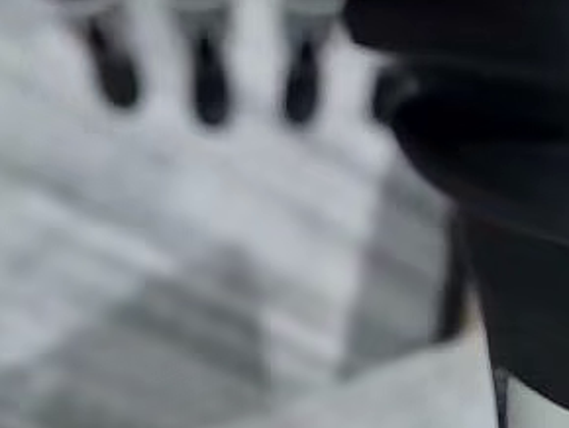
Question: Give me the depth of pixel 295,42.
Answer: Around 14.7 cm.

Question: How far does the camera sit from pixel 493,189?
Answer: That's 6.8 cm.

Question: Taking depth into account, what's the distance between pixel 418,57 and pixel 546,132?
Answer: I'd say 1.6 cm.

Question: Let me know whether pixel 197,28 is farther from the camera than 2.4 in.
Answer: yes

